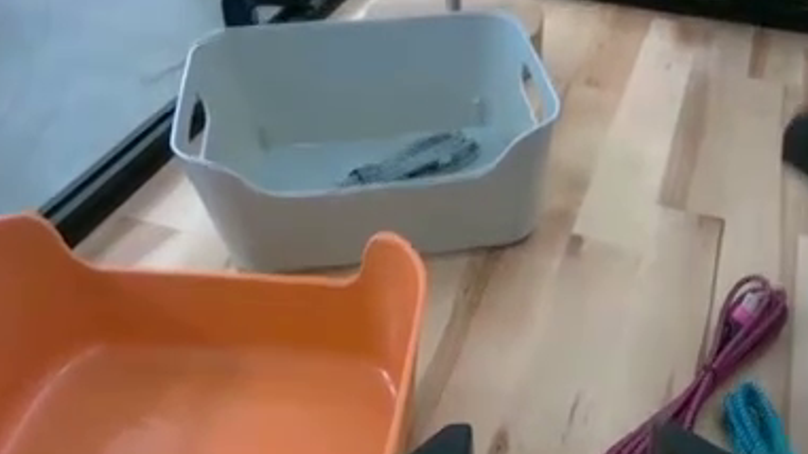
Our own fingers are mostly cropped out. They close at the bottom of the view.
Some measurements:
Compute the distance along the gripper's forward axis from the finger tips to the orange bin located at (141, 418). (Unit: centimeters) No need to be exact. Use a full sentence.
Projected onto the approach axis, the distance from the fingertips to the orange bin located at (141, 418) comes to 19 centimeters.
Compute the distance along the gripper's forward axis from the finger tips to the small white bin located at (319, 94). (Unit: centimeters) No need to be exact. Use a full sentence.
Projected onto the approach axis, the distance from the fingertips to the small white bin located at (319, 94) comes to 37 centimeters.
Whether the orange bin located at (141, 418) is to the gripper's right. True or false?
False
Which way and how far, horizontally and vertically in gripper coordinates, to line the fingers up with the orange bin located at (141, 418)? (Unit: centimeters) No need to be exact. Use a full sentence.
To line the gripper up with the orange bin located at (141, 418) in its own frame, it should move 18 centimeters left and 9 centimeters down.
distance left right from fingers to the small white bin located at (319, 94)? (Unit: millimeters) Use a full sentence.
The left/right gap between the gripper fingers and the small white bin located at (319, 94) measures 129 millimeters left.
